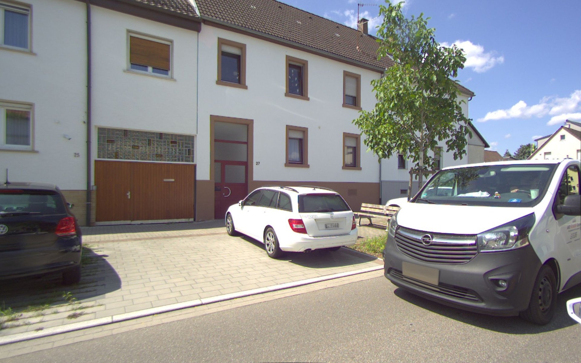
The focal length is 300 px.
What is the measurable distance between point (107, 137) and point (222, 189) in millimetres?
4311

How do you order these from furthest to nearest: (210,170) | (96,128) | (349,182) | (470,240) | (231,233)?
1. (349,182)
2. (210,170)
3. (96,128)
4. (231,233)
5. (470,240)

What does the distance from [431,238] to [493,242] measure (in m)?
0.73

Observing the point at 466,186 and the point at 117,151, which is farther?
the point at 117,151

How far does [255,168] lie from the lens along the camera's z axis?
41.8ft

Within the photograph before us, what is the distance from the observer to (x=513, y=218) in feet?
11.6

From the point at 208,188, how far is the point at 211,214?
0.99 metres

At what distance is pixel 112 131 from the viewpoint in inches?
397

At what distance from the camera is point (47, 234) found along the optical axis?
3971 millimetres

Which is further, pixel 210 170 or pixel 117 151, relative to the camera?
pixel 210 170

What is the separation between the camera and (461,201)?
14.1 ft

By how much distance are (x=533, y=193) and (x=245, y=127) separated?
33.9ft

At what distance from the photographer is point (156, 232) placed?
8503 millimetres

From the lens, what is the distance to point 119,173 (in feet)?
33.5

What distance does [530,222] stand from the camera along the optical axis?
3586 millimetres

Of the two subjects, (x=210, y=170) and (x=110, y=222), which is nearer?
(x=110, y=222)

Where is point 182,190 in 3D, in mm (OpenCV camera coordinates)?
(-4175, 262, 11333)

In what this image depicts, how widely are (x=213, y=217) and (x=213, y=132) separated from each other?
10.7 feet

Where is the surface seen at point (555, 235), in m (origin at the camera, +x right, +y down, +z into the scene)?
(3.17, 0.60, 3.60)

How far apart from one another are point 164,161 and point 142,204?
66.1 inches

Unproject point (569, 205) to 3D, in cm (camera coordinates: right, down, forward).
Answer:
(347, 26, 374)

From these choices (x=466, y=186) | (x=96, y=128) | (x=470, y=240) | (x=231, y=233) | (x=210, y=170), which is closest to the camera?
(x=470, y=240)

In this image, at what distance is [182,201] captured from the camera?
1132 centimetres
